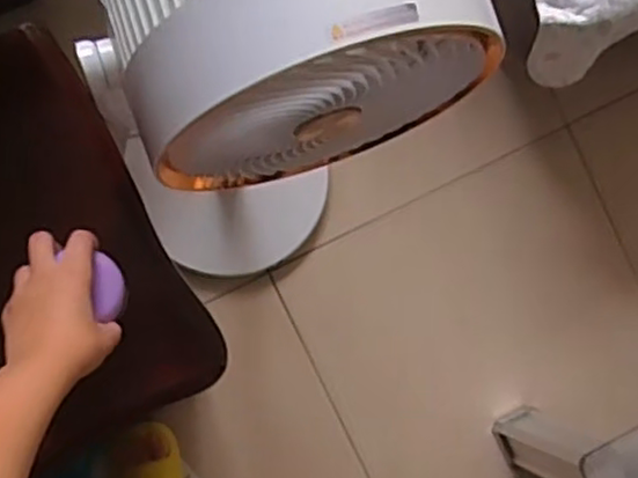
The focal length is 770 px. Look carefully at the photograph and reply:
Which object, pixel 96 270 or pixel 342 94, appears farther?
pixel 96 270

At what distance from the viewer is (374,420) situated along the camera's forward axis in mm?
1337

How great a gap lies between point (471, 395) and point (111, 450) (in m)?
0.623

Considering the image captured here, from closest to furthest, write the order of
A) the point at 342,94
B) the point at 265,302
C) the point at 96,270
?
the point at 342,94 < the point at 96,270 < the point at 265,302

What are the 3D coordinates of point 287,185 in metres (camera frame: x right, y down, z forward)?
(-0.053, -0.084, 1.259)

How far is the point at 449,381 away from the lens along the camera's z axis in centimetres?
135.7

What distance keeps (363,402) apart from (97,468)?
0.460 meters

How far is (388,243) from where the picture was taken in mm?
1334

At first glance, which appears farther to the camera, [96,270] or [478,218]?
[478,218]

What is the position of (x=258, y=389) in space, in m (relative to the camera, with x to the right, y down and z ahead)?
(-0.103, 0.256, 1.284)

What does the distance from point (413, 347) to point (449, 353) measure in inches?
2.54

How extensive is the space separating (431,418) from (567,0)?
0.705 m

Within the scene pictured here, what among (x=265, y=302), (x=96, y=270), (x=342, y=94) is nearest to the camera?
(x=342, y=94)

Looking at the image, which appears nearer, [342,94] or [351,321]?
[342,94]

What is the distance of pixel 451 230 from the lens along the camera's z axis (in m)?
1.354

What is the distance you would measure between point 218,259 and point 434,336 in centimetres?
40.5

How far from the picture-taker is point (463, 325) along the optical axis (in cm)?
136.5

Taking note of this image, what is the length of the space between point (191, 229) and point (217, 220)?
0.145 feet

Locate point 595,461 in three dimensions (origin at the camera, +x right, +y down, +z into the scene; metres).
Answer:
(0.335, 0.273, 0.946)

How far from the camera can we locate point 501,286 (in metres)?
1.371

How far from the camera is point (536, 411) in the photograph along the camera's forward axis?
53.07 inches

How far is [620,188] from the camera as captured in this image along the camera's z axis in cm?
152.5

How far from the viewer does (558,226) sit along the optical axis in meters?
1.381
